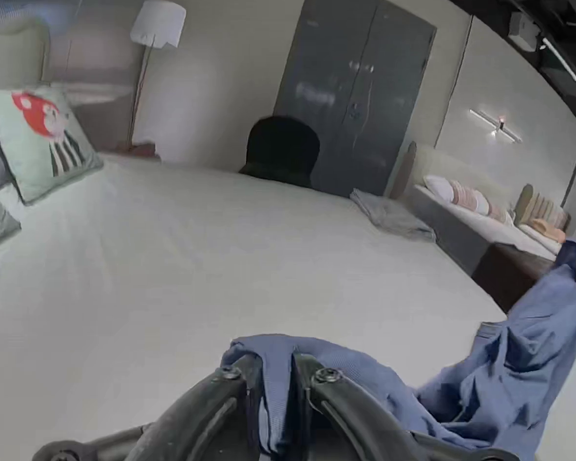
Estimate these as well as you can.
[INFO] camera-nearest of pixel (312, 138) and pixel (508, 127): pixel (312, 138)
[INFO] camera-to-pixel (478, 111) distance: 2.67 m
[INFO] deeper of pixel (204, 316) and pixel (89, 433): pixel (204, 316)
